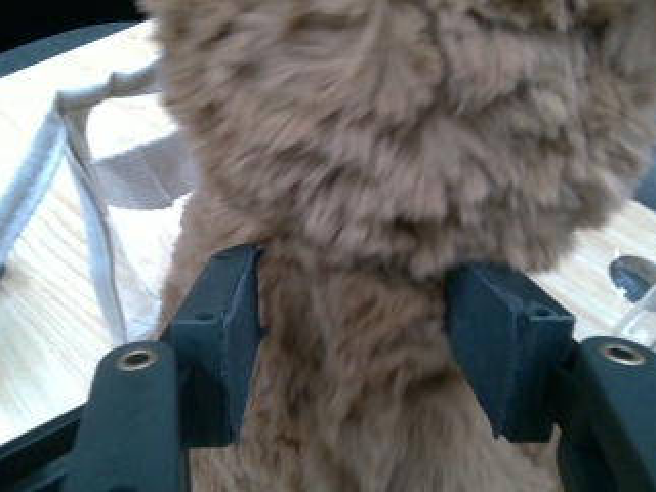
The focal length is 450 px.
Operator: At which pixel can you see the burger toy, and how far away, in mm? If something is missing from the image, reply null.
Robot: null
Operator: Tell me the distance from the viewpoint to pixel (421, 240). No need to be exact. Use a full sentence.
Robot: In camera coordinates, pixel (421, 240) has a depth of 89 mm.
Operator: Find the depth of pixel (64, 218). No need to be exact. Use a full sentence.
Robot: As far as I can tell, pixel (64, 218) is 335 mm from the camera.
